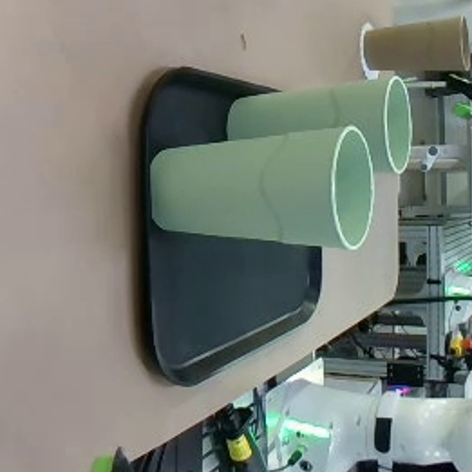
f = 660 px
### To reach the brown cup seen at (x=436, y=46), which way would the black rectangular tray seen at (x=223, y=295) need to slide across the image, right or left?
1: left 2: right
2

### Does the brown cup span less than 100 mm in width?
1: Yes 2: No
1

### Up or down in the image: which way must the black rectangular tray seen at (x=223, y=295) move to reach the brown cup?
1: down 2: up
2

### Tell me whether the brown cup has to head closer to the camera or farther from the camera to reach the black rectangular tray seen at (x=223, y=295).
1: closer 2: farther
1

